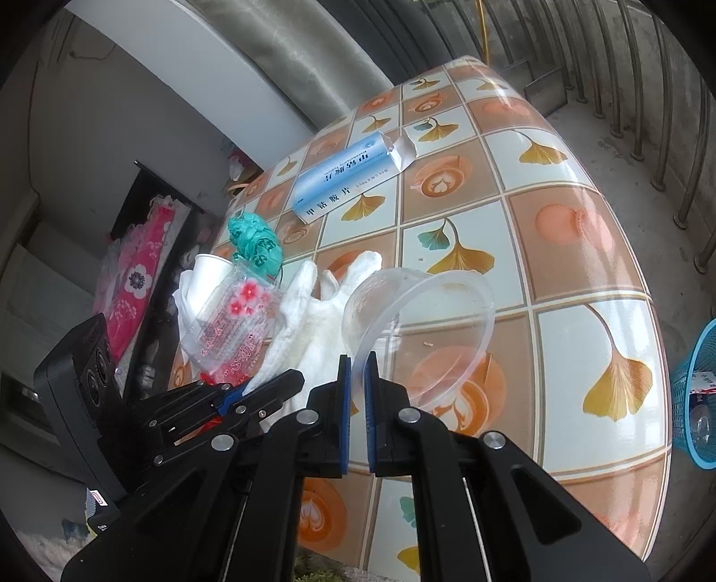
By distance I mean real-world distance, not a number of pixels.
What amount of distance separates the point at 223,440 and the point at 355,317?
9.0 cm

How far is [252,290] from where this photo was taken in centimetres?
26.8

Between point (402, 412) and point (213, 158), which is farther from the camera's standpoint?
point (213, 158)

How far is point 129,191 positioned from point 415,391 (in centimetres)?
284.6

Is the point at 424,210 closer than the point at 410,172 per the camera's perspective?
Yes

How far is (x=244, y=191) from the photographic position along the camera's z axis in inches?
22.02

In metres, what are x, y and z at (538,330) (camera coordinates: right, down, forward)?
(0.105, 0.019, 0.133)

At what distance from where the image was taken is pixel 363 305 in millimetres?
136

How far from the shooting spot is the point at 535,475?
0.157ft

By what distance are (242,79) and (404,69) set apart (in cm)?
53.2

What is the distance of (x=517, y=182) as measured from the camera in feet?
0.602

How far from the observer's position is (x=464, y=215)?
203mm

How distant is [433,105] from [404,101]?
0.079m

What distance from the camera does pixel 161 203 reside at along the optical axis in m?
1.765

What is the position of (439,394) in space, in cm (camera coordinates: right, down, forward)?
(5.1, 5.9, 15.4)

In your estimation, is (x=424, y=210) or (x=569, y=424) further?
(x=424, y=210)

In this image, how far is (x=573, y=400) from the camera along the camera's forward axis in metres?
0.103

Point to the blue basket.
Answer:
(698, 394)
